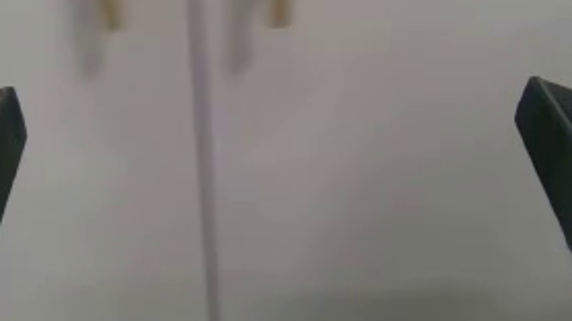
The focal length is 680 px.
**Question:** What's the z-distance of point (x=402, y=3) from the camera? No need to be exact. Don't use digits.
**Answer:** Thirty-five centimetres

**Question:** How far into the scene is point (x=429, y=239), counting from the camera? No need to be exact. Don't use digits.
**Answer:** Fifty centimetres

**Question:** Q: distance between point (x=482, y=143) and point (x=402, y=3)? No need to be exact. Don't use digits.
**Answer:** Thirteen centimetres

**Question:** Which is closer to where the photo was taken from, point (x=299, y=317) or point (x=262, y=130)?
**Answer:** Point (x=262, y=130)

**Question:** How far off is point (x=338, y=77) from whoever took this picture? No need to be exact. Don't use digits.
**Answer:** Thirty-eight centimetres

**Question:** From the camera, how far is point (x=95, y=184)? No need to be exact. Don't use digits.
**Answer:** Forty-two centimetres

